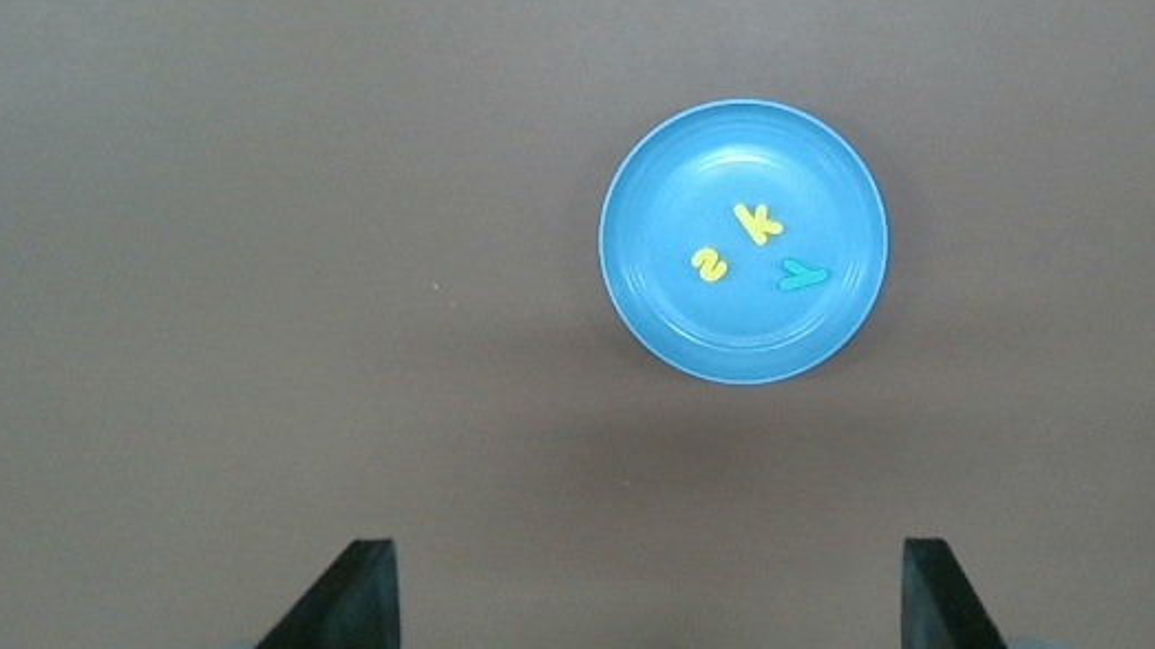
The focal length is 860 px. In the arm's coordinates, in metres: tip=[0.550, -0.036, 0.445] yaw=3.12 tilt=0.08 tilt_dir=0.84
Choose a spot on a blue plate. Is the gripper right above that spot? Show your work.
Blue plate: at (740, 237)
Spot straight below the gripper: (724, 231)
Gap right in the image ≈ 0.012 m
Gap up in the image ≈ -0.004 m
Image right, in the arm's axes = (cos(yaw), sin(yaw)) = (cos(3.12), sin(3.12)) = (-1.000, 0.022)
Image up, in the arm's axes = (-sin(yaw), cos(yaw)) = (-0.022, -1.000)
Move = gap right × image right + gap up × image up = 0.012 × (-1.000, 0.022) + (-0.004) × (-0.022, -1.000) = (-0.012, 0.004) m
Target = tip + move = (0.550, -0.036) + (-0.012, 0.004) = (0.538, -0.032) m
Length of the move = √((-0.012)² + 0.004²) = 0.013 m
Lined up (within 0.02 m)? 0.013 < 0.02, so yes
